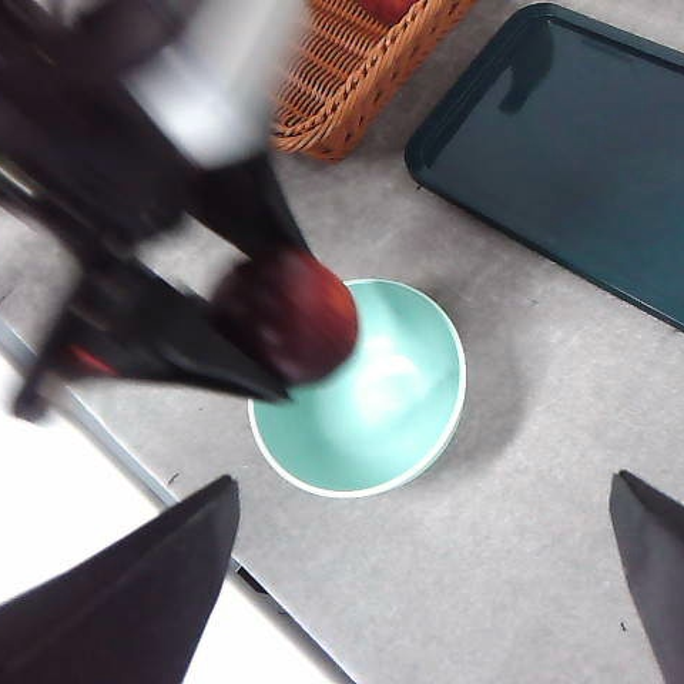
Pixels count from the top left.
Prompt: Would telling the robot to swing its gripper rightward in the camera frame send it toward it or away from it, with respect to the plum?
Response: away from it

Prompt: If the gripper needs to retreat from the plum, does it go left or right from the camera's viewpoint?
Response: right

